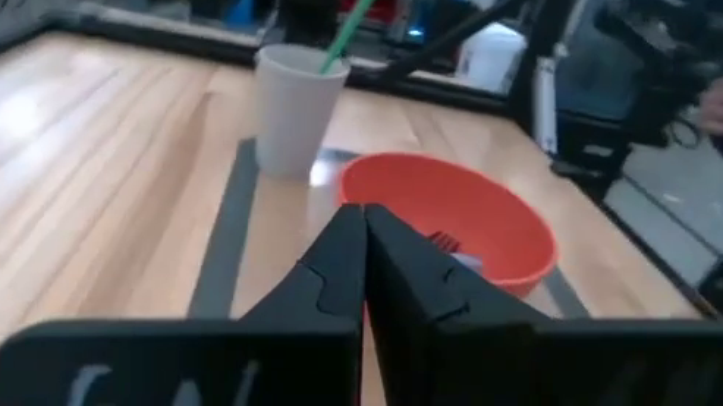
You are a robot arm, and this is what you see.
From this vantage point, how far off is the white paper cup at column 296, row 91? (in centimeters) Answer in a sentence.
That's 41 cm.
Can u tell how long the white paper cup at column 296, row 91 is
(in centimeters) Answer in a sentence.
It's about 13 cm long.
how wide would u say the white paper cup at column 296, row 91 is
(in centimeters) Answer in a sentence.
That'd be about 7 cm.
